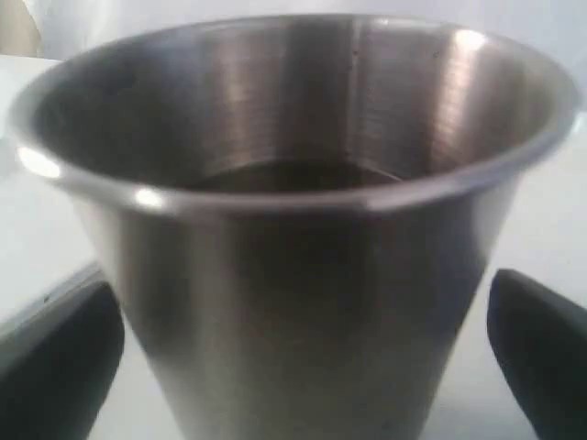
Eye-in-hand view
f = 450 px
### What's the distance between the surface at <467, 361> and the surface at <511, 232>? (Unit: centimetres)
around 9.8 centimetres

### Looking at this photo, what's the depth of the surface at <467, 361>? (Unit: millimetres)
around 170 millimetres

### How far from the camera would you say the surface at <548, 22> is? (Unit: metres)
around 0.407 metres

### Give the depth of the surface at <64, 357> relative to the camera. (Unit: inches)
around 3.7 inches

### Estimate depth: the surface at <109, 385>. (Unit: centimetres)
around 11.4 centimetres

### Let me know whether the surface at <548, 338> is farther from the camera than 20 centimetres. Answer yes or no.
no

